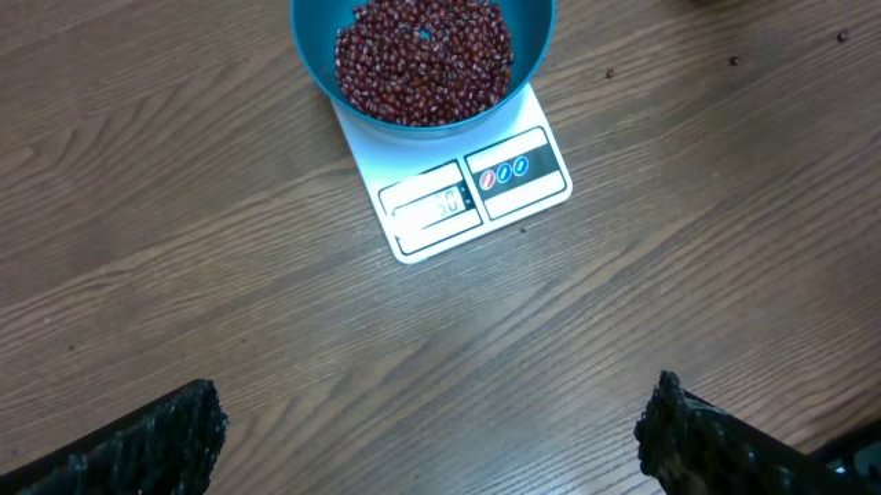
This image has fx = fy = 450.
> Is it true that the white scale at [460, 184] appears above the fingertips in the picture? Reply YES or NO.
YES
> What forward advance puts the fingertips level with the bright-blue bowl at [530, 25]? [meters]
0.285m
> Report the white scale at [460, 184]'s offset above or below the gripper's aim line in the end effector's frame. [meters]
Down 0.038m
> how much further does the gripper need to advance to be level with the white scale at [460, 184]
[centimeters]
26.8cm
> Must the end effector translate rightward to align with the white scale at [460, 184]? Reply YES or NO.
YES
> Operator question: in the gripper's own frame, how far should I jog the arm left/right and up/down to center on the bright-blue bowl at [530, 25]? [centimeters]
Right 6.3cm, then up 7.6cm
